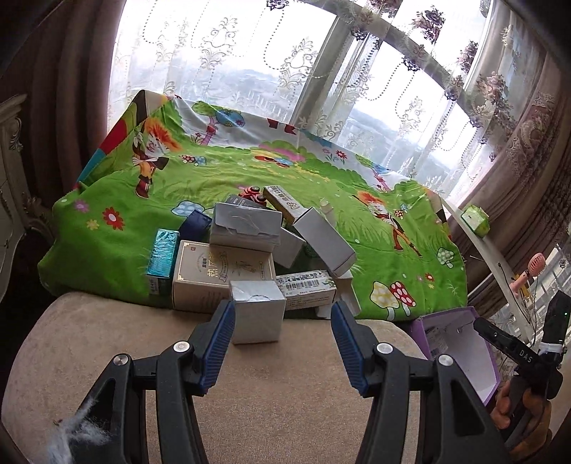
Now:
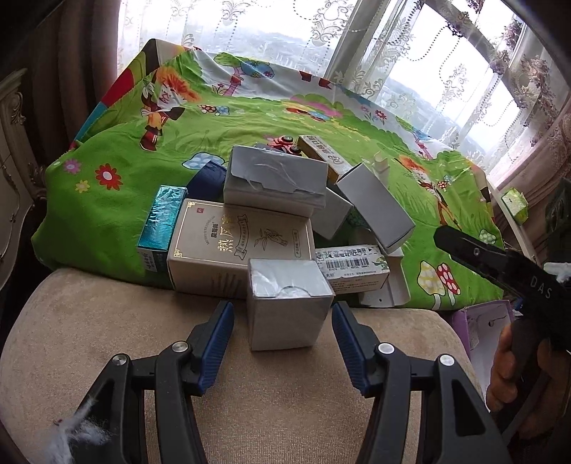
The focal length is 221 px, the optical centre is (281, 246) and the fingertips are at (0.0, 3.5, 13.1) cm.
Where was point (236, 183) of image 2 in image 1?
[218, 230]
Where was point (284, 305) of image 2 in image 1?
[256, 307]
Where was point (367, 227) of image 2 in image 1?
[318, 257]
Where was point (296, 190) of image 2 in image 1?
[259, 233]
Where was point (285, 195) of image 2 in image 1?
[252, 237]
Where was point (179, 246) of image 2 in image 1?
[181, 273]
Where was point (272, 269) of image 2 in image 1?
[245, 286]
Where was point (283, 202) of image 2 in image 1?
[251, 242]
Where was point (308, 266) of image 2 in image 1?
[269, 284]
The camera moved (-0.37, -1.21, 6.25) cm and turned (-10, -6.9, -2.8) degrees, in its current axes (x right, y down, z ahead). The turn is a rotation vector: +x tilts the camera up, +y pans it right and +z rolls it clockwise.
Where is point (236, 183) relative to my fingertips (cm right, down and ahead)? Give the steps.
In image 1: (218, 230)
Lens distortion: too large to triangulate
Depth ≈ 12.6 cm
Right of the camera ≈ -2.7 cm
Down from the camera ≈ -3.8 cm
Offset = (right, down, depth) − fingertips = (-2.7, -3.8, 12.6) − (0.0, 3.5, 13.1) = (-2.7, -7.3, -0.5) cm
Between the fingers? no
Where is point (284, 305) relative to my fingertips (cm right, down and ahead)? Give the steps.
In image 1: (256, 307)
Lens distortion: small
With the camera's turn undone = (256, 307) rotated by (10, 6.9, 2.8) degrees = (281, 266)
Disparity in y = 266 − 305 = -39 px
Pixels from centre = 266 − 246 = 20 px
Depth = (focal length × move down − pixels from centre × move ahead) ÷ disparity = (221 × (-1.21) − 20 × 6.25) ÷ (-39) = (-267.41 − 125) ÷ (-39) = -392.41 ÷ (-39) = 10.1 cm
Right of the camera = (x − centre x) × depth ÷ focal length = (284 − 281) × 10.1 ÷ 221 = 0.1 cm
Down from the camera = (y − centre y) × depth ÷ focal length = (305 − 246) × 10.1 ÷ 221 = 2.7 cm
Offset = (right, down, depth) − fingertips = (0.1, 2.7, 10.1) − (0.0, 3.5, 13.1) = (0.1, -0.8, -3.0) cm
Between the fingers? maybe
